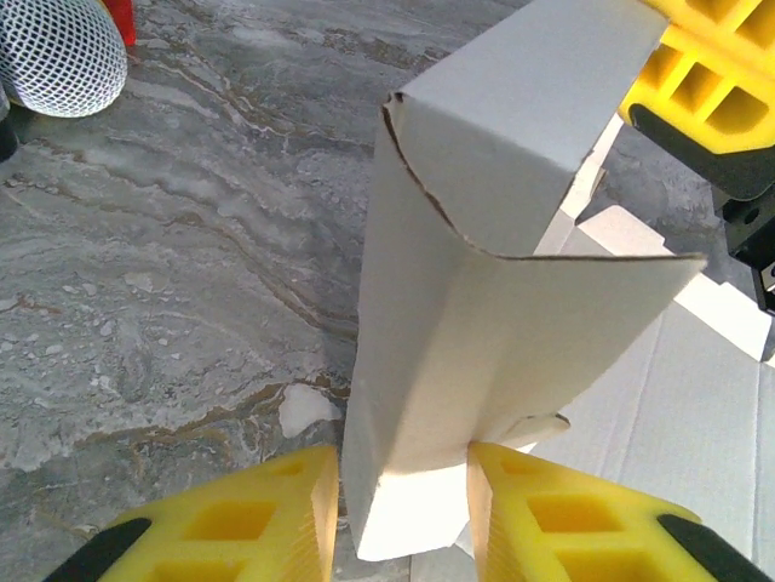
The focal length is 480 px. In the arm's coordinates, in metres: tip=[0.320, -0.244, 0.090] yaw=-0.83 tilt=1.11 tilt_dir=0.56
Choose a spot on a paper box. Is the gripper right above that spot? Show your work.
Paper box: at (484, 315)
Where the gripper would land: (400, 470)
Error right in the image ≈ -0.006 m (measured parallel to the ground, though from here the point appears right of the landing spot)
Error up in the image ≈ 0.005 m
Image right, in the arm's axes = (cos(yaw), sin(yaw)) = (cos(-0.83), sin(-0.83)) = (0.675, -0.738)
Image up, in the arm's axes = (-sin(yaw), cos(yaw)) = (0.738, 0.675)
Move = error right × image right + error up × image up = -0.006 × (0.675, -0.738) + 0.005 × (0.738, 0.675) = (0.000, 0.008) m
New position = tip + move = (0.320, -0.244) + (0.000, 0.008) = (0.320, -0.236) m
Distance to move = √(0.000² + 0.008²) = 0.008 m
Lined up (within 0.02 m)? 0.008 < 0.02, so yes
